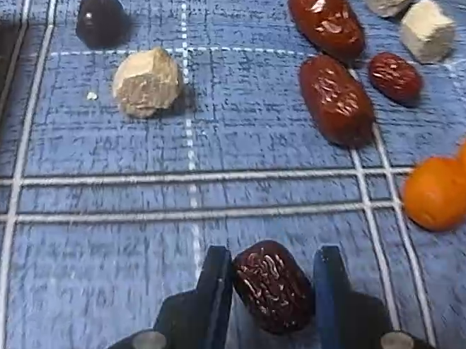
With only leftward moves allowed in the camera's view, which of the small dark wrinkled date at pixel (x=274, y=285) or the dark plum at pixel (x=101, y=18) should be moved to close the gap between them? Answer in JSON. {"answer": "the small dark wrinkled date"}
Scanning the image right to left, which of the small dark wrinkled date at pixel (x=274, y=285) or the dark plum at pixel (x=101, y=18) would the arm reach last? Answer in JSON. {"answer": "the dark plum"}
Would it be a mistake to say the small dark wrinkled date at pixel (x=274, y=285) is farther from the camera than the dark plum at pixel (x=101, y=18)? Answer in JSON. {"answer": "yes"}
